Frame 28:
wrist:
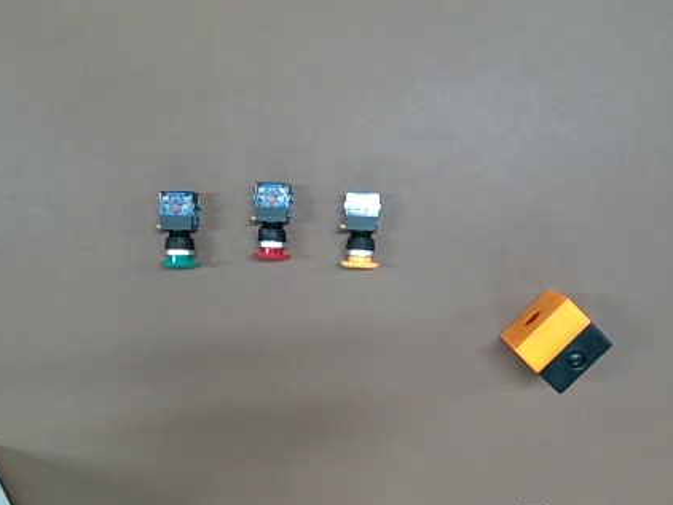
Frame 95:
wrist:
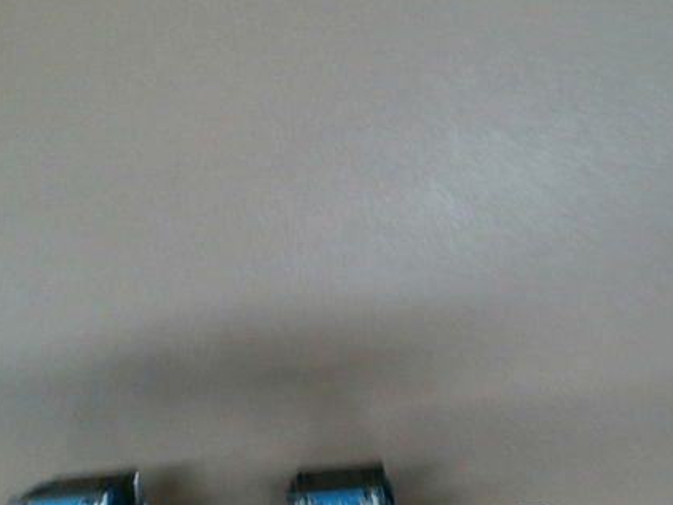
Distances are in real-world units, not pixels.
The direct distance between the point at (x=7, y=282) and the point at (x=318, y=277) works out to 115mm.
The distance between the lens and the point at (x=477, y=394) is 220mm.
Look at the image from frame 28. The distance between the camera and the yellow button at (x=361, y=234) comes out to 635mm.
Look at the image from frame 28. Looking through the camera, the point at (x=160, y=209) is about 641mm away.
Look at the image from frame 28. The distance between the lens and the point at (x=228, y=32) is 652mm.
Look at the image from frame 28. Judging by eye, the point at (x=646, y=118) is 627mm from the camera.
